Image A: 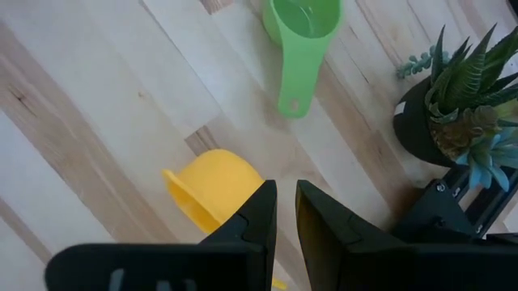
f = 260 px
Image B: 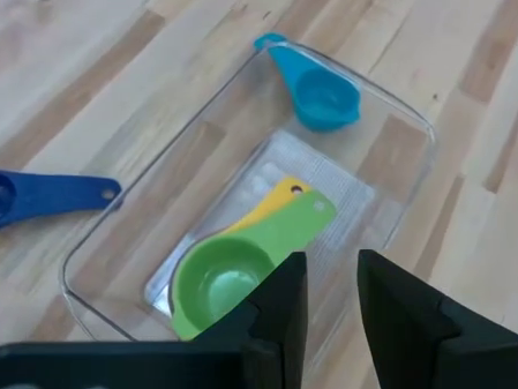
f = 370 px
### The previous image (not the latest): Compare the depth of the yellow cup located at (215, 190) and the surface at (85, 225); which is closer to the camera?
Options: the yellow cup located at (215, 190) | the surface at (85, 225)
the yellow cup located at (215, 190)

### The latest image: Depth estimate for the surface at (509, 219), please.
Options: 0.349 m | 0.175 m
0.349 m

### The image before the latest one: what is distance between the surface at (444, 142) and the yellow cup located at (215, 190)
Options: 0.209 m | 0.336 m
0.209 m

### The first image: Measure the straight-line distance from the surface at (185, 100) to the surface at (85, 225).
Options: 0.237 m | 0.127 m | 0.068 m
0.127 m

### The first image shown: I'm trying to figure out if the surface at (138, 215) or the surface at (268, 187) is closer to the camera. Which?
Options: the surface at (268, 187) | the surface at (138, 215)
the surface at (268, 187)

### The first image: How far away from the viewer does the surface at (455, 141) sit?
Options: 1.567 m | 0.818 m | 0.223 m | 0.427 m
0.223 m

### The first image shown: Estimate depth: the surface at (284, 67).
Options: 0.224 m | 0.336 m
0.224 m

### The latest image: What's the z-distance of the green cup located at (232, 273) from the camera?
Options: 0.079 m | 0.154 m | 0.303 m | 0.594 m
0.303 m

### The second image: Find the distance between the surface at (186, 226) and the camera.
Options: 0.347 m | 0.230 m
0.347 m

